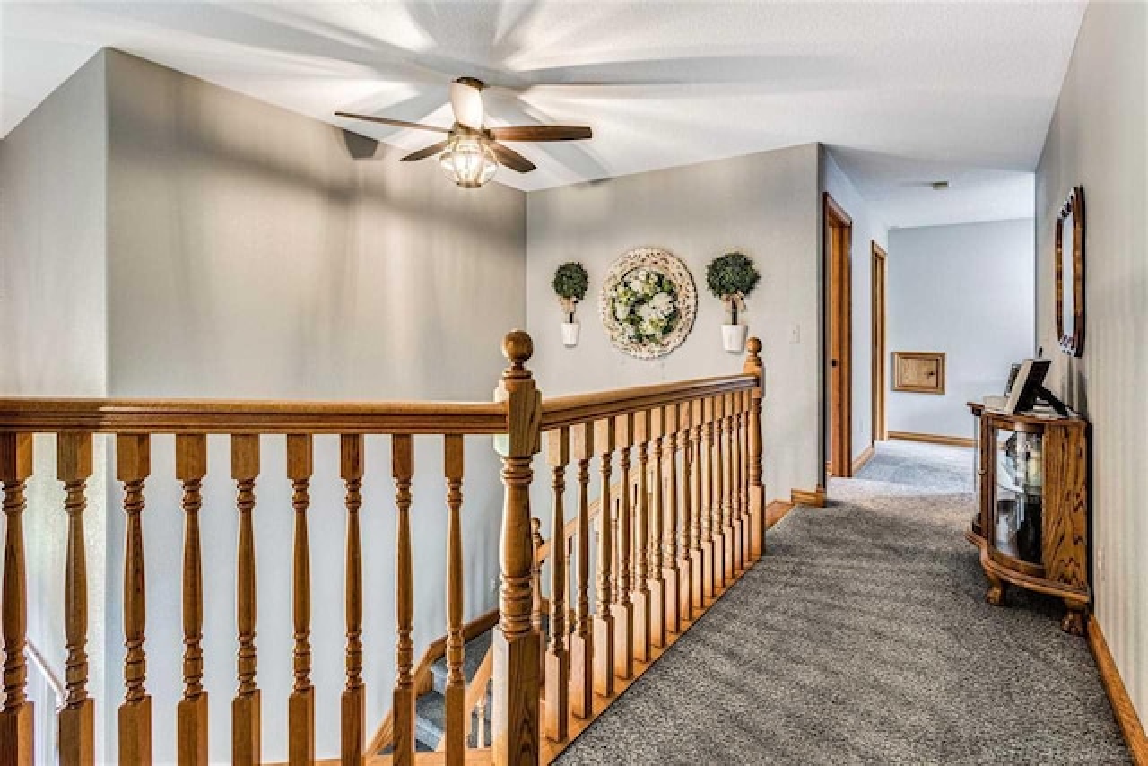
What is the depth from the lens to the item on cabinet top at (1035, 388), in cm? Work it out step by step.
Opposite edges: (1005, 411), (1070, 411)
True size parallel to the image plane: about 24.3 cm
Size in the image = 1070 - 1005 = 65 px
Focal length: about 640 px
Distance from the camera = focal length * true size / size in the image = 640 * 24.3 / 65 = 239.3 cm
